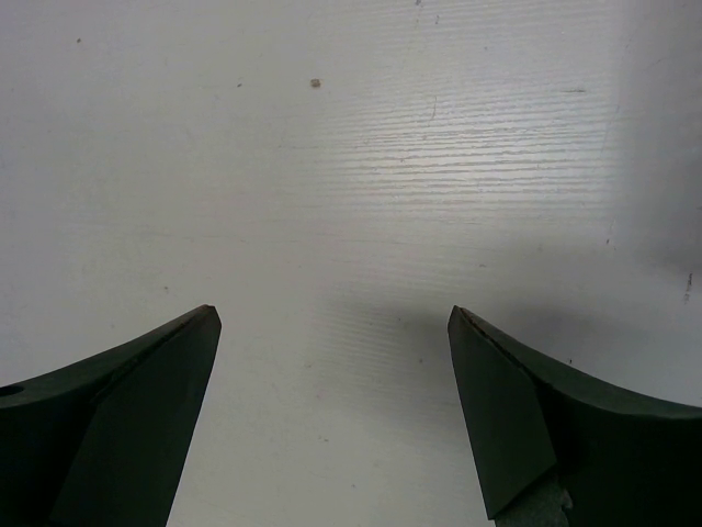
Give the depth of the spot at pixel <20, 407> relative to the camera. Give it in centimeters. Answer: The camera is 6.3 cm from the spot at pixel <20, 407>.
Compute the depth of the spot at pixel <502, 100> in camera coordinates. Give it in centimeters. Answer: That's 22.4 cm.
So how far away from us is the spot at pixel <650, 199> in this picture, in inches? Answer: The camera is 8.1 in from the spot at pixel <650, 199>.
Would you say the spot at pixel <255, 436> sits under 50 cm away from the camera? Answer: yes
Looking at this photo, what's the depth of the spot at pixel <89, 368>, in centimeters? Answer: Roughly 8.9 cm from the viewpoint.
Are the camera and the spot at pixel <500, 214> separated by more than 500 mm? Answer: no
